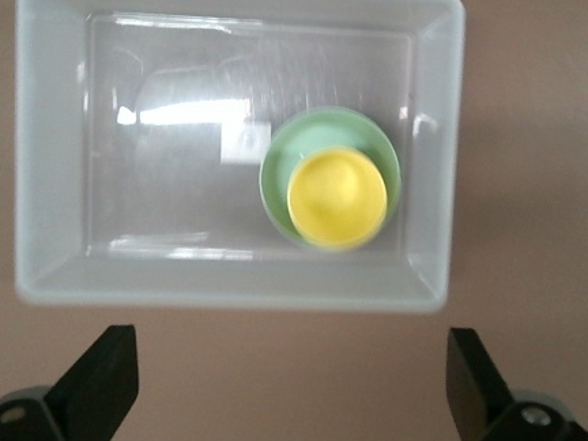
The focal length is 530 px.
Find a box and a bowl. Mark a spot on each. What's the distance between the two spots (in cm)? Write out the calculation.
Box: at (48, 140), depth ≈ 41.3 cm
Bowl: at (291, 151), depth ≈ 44.2 cm
Gap in the image plane ≈ 19.0 cm
Depth gap = 44.2 − 41.3 = 2.9 cm
Straight-line distance = √(gap in the image plane² + depth gap²) = √(19.0² + 2.9²) = 19.2 cm
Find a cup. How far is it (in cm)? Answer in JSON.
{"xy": [336, 198], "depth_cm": 42.2}
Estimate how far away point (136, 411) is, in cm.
49.9
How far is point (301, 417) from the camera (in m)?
0.510
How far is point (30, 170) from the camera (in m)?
0.389
